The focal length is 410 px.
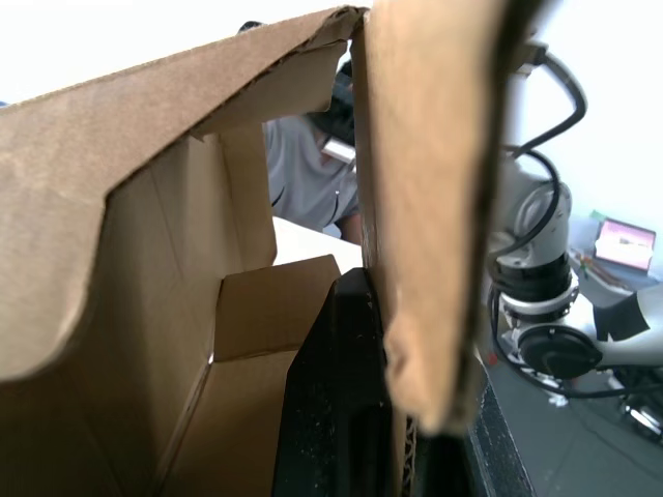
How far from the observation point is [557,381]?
351 mm

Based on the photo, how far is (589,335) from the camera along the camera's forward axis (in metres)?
0.322

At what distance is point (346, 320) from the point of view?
7.1cm

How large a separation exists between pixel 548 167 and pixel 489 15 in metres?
0.278

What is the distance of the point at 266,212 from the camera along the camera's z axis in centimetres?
20.7

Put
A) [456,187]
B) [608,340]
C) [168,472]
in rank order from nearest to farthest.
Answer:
[456,187] < [168,472] < [608,340]

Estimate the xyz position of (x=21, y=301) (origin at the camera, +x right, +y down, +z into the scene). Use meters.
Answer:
(-0.042, 0.007, 0.054)

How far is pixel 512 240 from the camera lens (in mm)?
295

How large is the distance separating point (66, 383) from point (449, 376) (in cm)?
7.2

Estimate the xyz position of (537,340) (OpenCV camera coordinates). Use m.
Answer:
(0.168, 0.075, 0.332)

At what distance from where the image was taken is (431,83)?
5.1 centimetres

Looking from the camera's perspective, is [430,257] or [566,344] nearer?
[430,257]

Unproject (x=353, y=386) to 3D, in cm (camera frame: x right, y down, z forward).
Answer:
(0.3, 2.1, 6.2)

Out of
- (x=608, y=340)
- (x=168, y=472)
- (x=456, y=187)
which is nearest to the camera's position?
(x=456, y=187)

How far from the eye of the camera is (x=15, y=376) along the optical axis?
53 mm

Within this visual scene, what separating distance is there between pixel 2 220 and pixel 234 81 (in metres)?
0.037

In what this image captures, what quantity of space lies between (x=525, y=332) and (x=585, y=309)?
0.052 m

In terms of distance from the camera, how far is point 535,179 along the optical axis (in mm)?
278

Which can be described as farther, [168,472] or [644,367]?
[644,367]

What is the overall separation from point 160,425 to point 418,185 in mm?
89

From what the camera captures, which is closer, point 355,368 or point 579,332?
point 355,368

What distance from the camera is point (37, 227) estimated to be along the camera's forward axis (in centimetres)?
5.4

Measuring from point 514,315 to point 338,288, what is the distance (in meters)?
0.295
